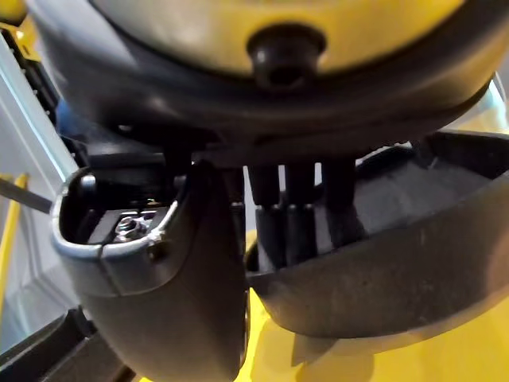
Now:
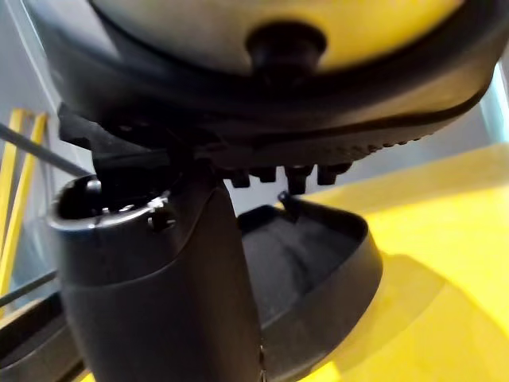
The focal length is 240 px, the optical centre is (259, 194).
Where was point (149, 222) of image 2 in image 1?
on the gripper
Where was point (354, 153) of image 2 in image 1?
on the gripper
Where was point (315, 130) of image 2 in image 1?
on the gripper
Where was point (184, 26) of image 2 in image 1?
moved
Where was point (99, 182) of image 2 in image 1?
moved
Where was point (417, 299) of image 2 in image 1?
out of view
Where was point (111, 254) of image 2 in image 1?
on the gripper
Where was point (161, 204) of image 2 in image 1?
moved
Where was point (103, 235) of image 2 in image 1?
on the gripper
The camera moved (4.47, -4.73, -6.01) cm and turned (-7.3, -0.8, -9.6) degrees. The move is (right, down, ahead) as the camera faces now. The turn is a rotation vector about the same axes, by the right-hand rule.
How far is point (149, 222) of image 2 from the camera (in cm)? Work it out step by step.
Match in image 1: it moves with the camera, so can't triangulate
Depth by eye ≈ 5.2 cm
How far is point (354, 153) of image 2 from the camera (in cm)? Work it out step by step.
Match in image 1: it moves with the camera, so can't triangulate
Depth by eye ≈ 7.3 cm
